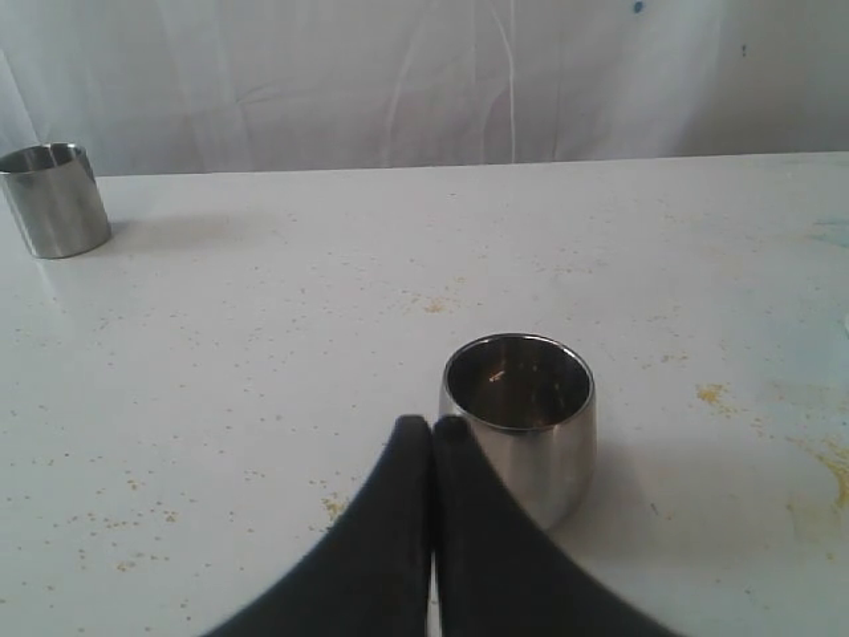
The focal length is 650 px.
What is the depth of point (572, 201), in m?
0.629
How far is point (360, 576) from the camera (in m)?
0.069
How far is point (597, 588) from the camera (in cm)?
6.8
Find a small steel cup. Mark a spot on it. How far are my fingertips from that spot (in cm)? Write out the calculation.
Where the fingertips would meet: pixel (432, 463), depth ≈ 12.0 cm
Small steel cup: pixel (523, 390), depth ≈ 32.9 cm
Ahead = object depth − fingertip depth = 32.9 − 12.0 = 20.9 cm
Right of the fingertips ≈ 4.9 cm
Down from the fingertips ≈ 1.9 cm
Total distance = √(ahead² + right² + down²) = √(20.9² + 4.9² + 1.9²) = 21.6 cm
